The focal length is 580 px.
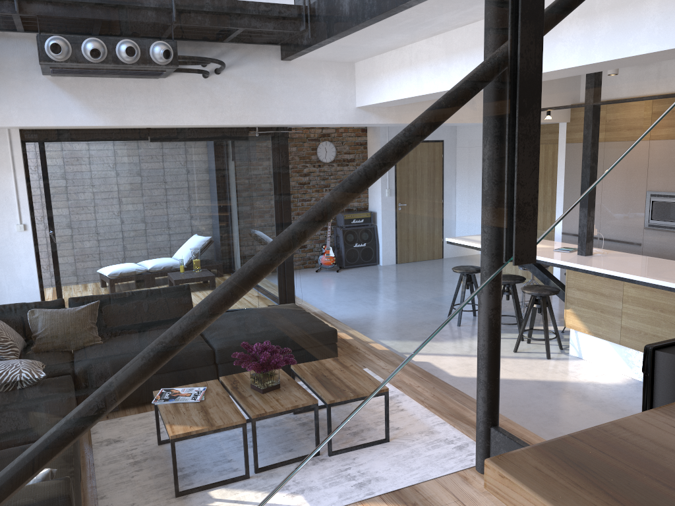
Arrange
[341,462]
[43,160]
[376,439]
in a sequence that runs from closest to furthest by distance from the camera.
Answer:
[43,160] < [341,462] < [376,439]

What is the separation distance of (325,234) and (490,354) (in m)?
0.26

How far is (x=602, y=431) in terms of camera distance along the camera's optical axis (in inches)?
22.2

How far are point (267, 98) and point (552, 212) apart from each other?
1.03ft

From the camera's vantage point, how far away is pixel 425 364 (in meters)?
5.42

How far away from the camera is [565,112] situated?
1.88 feet

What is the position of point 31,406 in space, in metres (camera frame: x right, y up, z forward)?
(-0.22, -0.10, 0.41)

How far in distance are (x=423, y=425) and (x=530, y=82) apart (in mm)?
3479

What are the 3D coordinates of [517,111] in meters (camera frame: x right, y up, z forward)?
(0.17, 0.14, 0.54)

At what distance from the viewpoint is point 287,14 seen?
444 mm

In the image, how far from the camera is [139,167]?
417 millimetres

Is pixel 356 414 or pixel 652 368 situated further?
pixel 356 414

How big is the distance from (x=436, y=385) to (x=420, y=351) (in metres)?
1.12

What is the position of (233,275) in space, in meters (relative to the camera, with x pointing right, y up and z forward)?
(-0.08, -0.01, 0.46)

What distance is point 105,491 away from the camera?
0.44 metres

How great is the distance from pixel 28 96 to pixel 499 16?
0.39 m

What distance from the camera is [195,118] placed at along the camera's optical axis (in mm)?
427

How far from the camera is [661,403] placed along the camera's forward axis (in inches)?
27.3

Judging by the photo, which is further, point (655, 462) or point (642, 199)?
point (642, 199)

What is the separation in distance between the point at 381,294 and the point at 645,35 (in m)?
0.39

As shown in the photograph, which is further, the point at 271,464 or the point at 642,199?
the point at 642,199

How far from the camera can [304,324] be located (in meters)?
0.49

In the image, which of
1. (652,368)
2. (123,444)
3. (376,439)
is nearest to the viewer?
(123,444)
